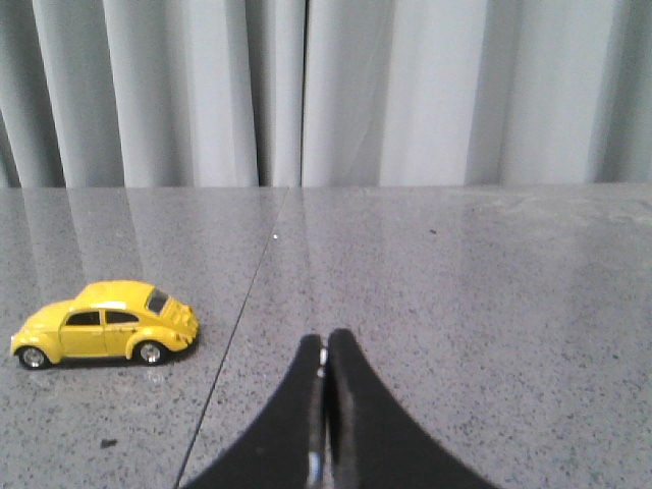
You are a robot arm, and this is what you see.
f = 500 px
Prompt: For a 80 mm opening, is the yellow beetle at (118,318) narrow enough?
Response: Yes

